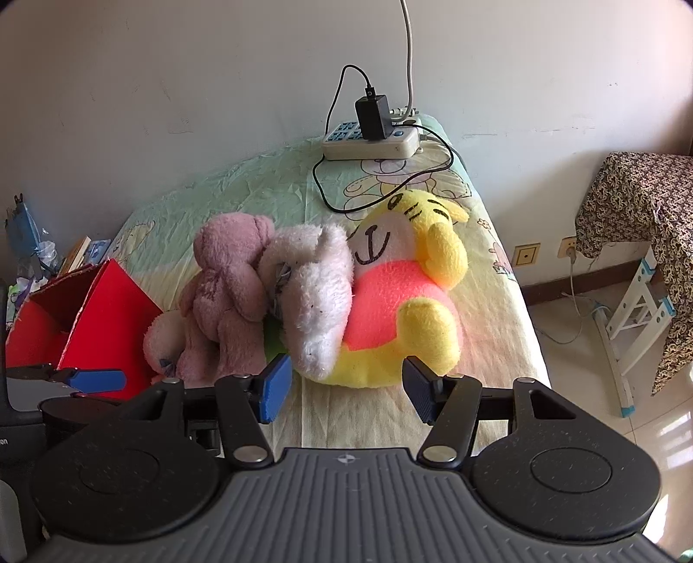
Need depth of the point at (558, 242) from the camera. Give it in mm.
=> about 836 millimeters
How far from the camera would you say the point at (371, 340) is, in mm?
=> about 217 millimeters
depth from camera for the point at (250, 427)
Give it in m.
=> about 0.065 meters
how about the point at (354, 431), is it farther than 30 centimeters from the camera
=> no
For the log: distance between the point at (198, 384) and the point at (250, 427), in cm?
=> about 20.7 centimeters
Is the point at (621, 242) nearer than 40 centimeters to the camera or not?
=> no
